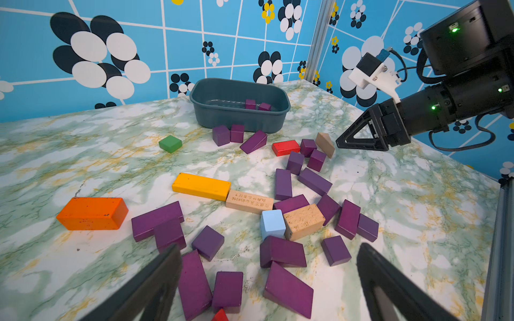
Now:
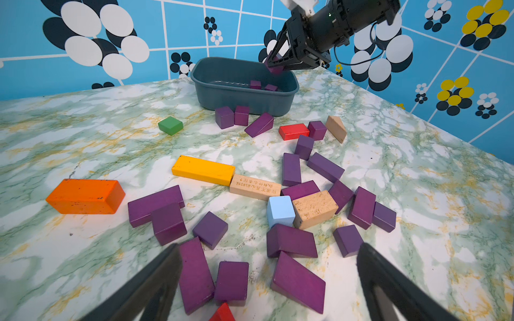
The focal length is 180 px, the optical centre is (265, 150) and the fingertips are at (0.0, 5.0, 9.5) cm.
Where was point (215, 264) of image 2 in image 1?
[212, 274]
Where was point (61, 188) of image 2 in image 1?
[70, 207]
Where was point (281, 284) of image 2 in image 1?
[273, 291]
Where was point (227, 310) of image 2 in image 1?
[223, 316]
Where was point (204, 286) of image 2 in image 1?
[202, 295]
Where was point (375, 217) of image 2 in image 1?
[360, 228]
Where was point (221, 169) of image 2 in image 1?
[218, 185]
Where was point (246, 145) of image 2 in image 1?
[241, 162]
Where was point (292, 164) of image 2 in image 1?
[284, 179]
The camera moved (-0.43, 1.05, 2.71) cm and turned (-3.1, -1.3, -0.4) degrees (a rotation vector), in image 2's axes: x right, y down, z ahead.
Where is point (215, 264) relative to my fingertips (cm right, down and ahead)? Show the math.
Same point in image 1: (212, 274)
Lens distortion: small
Without the rotation = (212, 274) rotated by (3.1, 1.3, 0.4) degrees = (217, 259)
Parallax in y = 259 - 264 = -5 px, too small to triangulate
Depth ≈ 20.5 cm
Right of the camera ≈ -5.7 cm
Down from the camera ≈ 12.2 cm
Offset = (right, down, depth) - fingertips = (-5.7, 12.2, 20.5) - (0.0, 5.0, 9.5) = (-5.7, 7.2, 11.0) cm
Would the fingertips close on that exact spot? no
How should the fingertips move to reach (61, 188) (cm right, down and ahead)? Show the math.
Same point in image 1: (70, 207)
Lens distortion: small
Without the rotation = (70, 207) rotated by (3.1, 1.3, 0.4) degrees = (81, 194)
Parallax in x = 81 - 61 = 20 px
Pixels from centre = 81 - 265 = -184 px
Depth = (focal length · move right - pixels from centre · move ahead) / parallax = (180 · (-0.43) - (-184) · 2.71) / 20 = (-77.4 - (-498.64)) / 20 = 421.24 / 20 = 21.1 cm
Right of the camera ≈ -24.0 cm
Down from the camera ≈ 4.3 cm
Offset = (right, down, depth) - fingertips = (-24.0, 4.3, 21.1) - (0.0, 5.0, 9.5) = (-24.0, -0.7, 11.6) cm
Would the fingertips close on that exact spot? no
